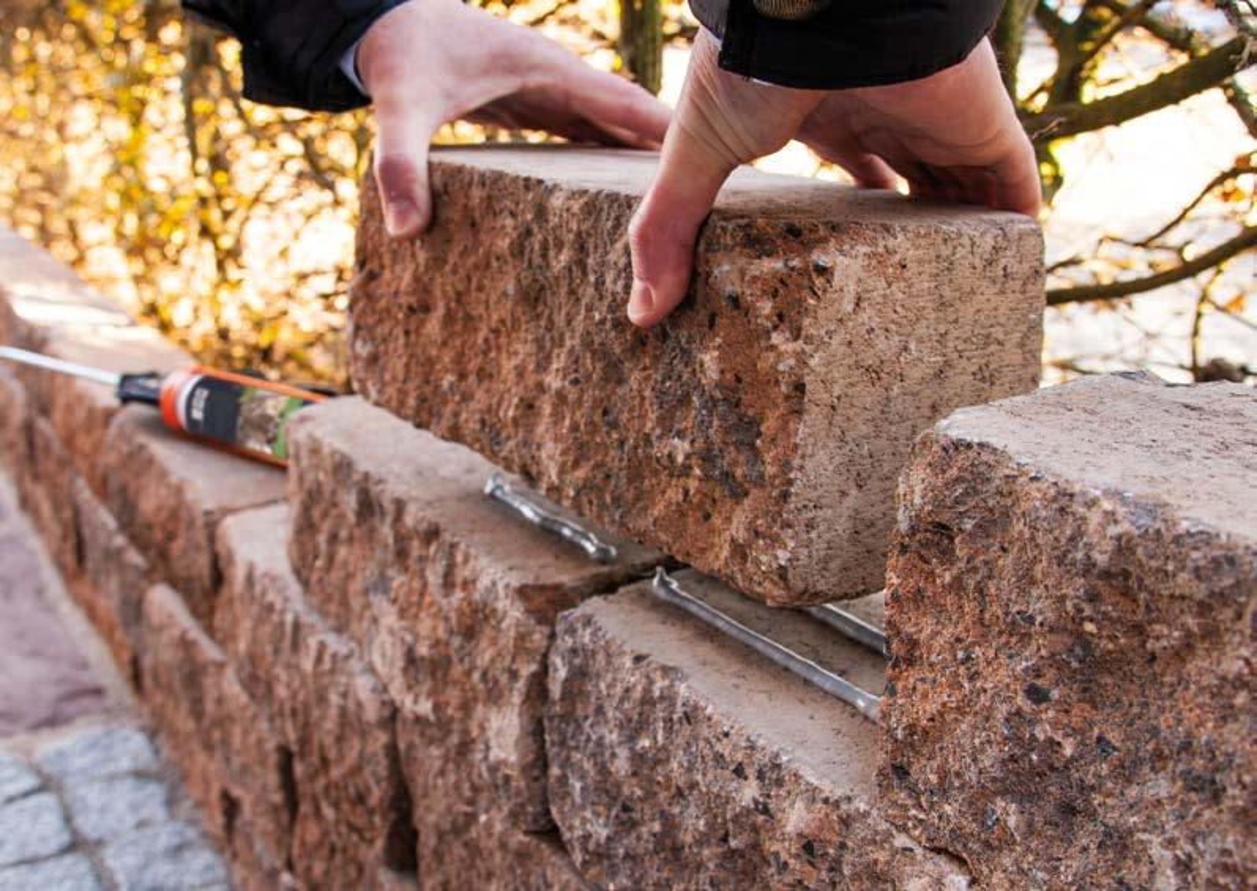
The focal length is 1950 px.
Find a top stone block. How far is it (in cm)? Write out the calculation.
Location: (719, 374)
Endpoints: (355, 313), (1027, 388)
Size in the image = sqrt((1027 - 355)^2 + (388 - 313)^2) = 676 px
Real size ≈ 28.0 cm
Depth = focal length * real size / size in the image = 1950 * 28.0 / 676 = 80.8 cm
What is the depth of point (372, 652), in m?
1.092
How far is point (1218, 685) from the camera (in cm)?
62.2
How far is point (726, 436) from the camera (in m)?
0.795
